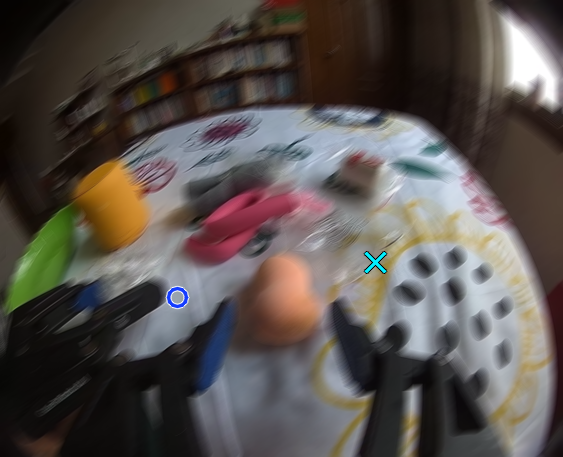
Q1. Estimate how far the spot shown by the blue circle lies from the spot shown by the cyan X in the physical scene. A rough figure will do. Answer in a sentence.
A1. The distance is about 15 centimetres.

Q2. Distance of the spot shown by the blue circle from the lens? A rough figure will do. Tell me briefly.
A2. 15 centimetres, roughly.

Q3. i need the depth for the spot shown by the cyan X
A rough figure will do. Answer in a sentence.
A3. The depth is 15 centimetres.

